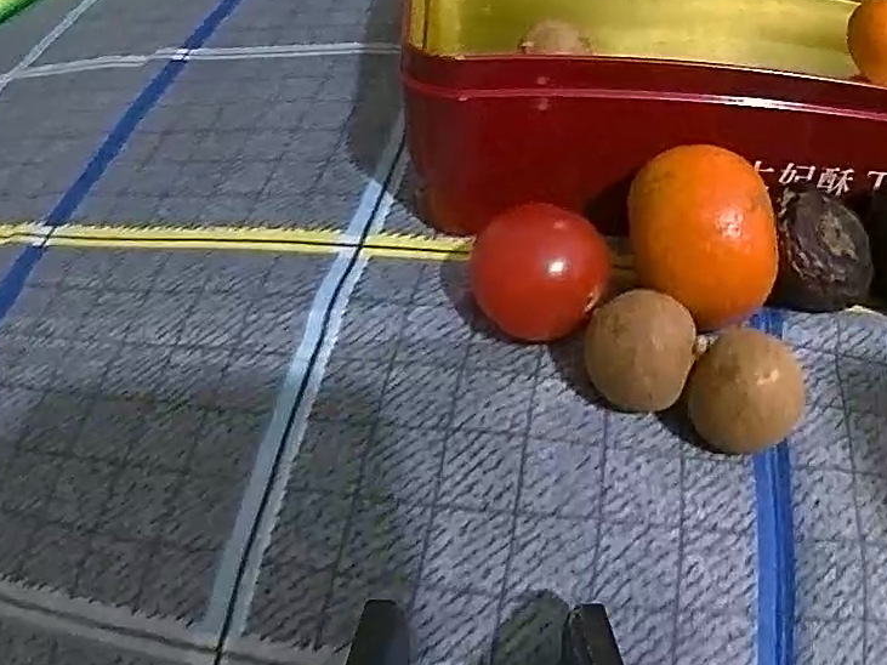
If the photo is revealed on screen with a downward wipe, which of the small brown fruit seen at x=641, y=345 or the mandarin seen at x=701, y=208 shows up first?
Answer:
The mandarin
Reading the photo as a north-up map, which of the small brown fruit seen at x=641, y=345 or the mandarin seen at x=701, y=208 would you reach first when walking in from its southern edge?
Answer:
The small brown fruit
